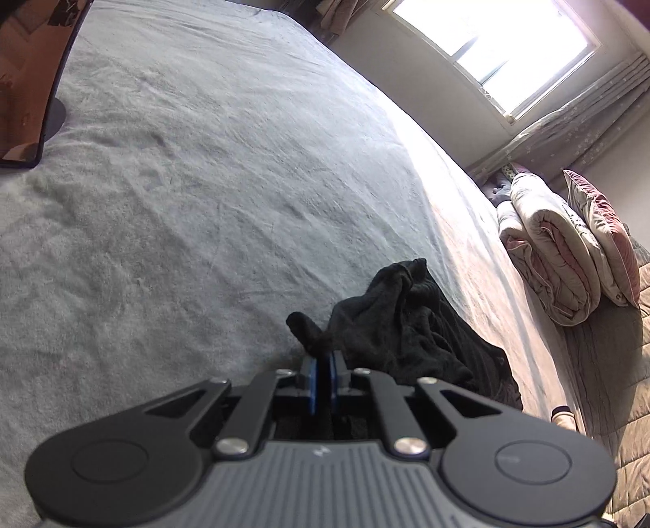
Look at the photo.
Question: What depth does the camera see the spot at <488, 258> at? [cm] Reply in plain English.
Answer: Close to 66.4 cm.

Question: The spot at <204, 366> and the spot at <510, 60>: which of them is farther from the lens? Reply in plain English.
Answer: Looks like the spot at <510, 60>.

Question: How far away from the viewer does the spot at <501, 289> sit? [cm] Reply in plain English.
Answer: 59.6 cm.

Question: I'm trying to figure out if the spot at <193, 424> or the spot at <512, 316> is closer to the camera. Which? Reply in plain English.
Answer: The nearer one is the spot at <193, 424>.

Question: For this image, is the spot at <558, 151> less than 90 cm away from the camera? Reply YES or NO.
Answer: NO

